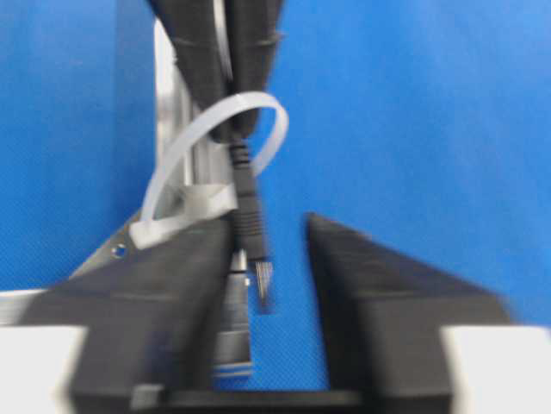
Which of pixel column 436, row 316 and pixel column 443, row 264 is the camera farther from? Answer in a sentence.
Pixel column 443, row 264 is deeper.
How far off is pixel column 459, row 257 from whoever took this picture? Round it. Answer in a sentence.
The camera is 21 cm from pixel column 459, row 257.
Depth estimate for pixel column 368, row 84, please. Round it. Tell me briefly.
About 24 cm.
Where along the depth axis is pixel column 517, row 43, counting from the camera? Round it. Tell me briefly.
Looks like 26 cm.
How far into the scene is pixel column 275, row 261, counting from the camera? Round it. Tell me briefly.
21 cm or so.
